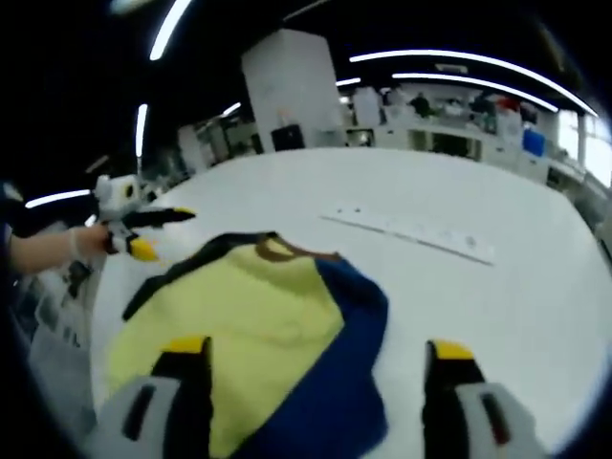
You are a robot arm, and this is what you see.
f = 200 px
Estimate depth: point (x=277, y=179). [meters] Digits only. 0.640
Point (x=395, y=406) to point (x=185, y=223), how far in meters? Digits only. 0.644
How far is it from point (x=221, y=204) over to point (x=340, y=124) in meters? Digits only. 2.234
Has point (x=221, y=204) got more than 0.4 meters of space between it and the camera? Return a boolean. true
